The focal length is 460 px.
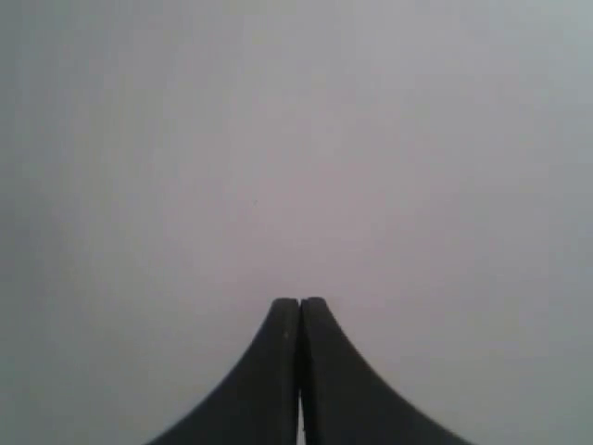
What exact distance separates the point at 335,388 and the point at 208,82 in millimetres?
293

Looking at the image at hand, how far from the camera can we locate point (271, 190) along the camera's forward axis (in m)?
0.338

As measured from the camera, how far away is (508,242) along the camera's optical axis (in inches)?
13.55

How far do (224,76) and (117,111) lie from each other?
0.082m

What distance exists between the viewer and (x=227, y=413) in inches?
2.68

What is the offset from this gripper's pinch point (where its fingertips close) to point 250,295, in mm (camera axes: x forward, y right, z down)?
(223, -35, 34)

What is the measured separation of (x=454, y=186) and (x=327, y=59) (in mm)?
133

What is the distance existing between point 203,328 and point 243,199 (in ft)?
0.333

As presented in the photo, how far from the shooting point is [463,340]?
348 millimetres

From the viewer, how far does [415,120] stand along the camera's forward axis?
338 millimetres

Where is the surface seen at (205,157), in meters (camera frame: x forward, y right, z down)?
(0.336, -0.066, -0.035)

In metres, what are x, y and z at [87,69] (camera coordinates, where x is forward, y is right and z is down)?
(0.332, -0.149, -0.098)

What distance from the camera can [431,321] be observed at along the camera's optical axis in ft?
1.138

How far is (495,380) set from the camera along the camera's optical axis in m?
0.350

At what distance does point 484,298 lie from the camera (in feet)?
1.137

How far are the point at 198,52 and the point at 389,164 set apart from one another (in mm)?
162

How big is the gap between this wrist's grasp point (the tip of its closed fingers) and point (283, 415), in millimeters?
53

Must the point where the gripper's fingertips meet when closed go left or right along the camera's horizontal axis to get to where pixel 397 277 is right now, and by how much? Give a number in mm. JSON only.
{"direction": "right", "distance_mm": 76}

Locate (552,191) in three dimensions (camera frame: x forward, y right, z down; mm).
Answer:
(343, 192, -10)

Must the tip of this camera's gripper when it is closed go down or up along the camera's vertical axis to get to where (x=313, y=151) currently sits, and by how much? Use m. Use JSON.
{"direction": "up", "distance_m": 0.073}

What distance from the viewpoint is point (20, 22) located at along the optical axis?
332mm

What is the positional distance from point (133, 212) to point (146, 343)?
0.098 meters
